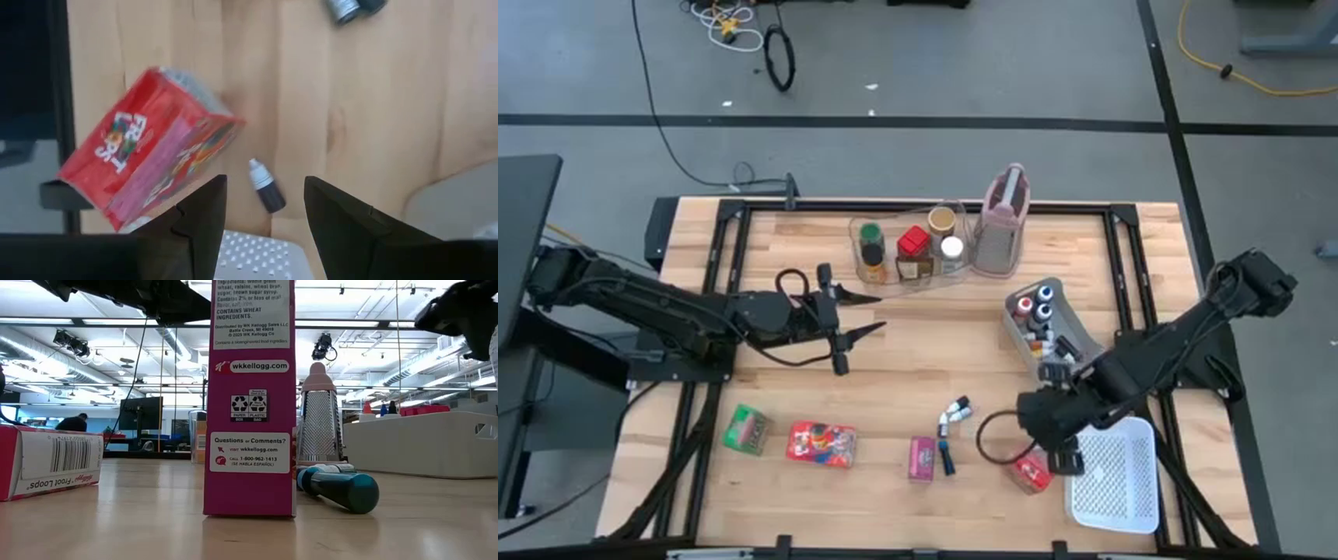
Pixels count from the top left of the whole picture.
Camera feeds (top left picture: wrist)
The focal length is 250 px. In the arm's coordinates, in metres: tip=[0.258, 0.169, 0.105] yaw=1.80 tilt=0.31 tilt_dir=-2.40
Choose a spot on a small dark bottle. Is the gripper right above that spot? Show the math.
Small dark bottle: at (266, 187)
Where the gripper would land: (279, 151)
Offset right in the image: about -0.010 m
Offset up in the image: about -0.029 m
Image right, in the arm's axes = (cos(yaw), sin(yaw)) = (cos(1.80), sin(1.80)) = (-0.227, 0.974)
Image up, in the arm's axes = (-sin(yaw), cos(yaw)) = (-0.974, -0.227)
Move = offset right * image right + offset up * image up = -0.010 * (-0.227, 0.974) + (-0.029) * (-0.974, -0.227) = (0.031, -0.003) m
New position = tip + move = (0.258, 0.169) + (0.031, -0.003) = (0.289, 0.166) m
Distance to move = sqrt(0.031^2 + (-0.003)^2) = 0.031 m
Lined up (within 0.02 m)? 0.031 >= 0.02, so no
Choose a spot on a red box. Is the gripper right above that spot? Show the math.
Red box: at (148, 148)
Where the gripper would land: (279, 151)
Offset right in the image: about -0.055 m
Offset up in the image: about 0.015 m
Image right, in the arm's axes = (cos(yaw), sin(yaw)) = (cos(1.80), sin(1.80)) = (-0.227, 0.974)
Image up, in the arm's axes = (-sin(yaw), cos(yaw)) = (-0.974, -0.227)
Move = offset right * image right + offset up * image up = -0.055 * (-0.227, 0.974) + 0.015 * (-0.974, -0.227) = (-0.002, -0.057) m
New position = tip + move = (0.258, 0.169) + (-0.002, -0.057) = (0.256, 0.112) m
Distance to move = sqrt((-0.002)^2 + (-0.057)^2) = 0.057 m
Lined up (within 0.02 m)? 0.057 >= 0.02, so no
